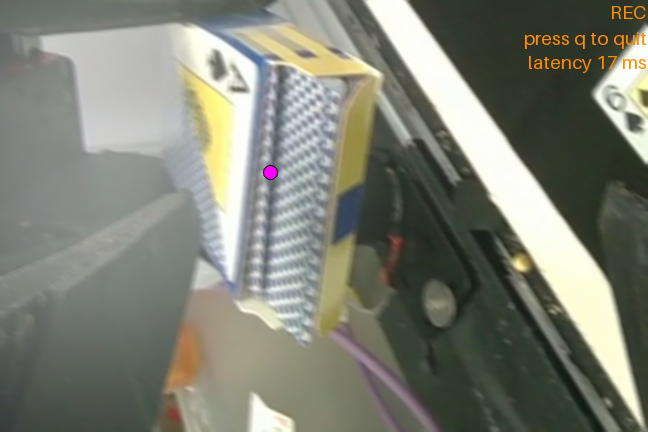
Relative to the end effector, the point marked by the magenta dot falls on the left.
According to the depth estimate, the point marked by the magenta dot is 0.174m from the camera.
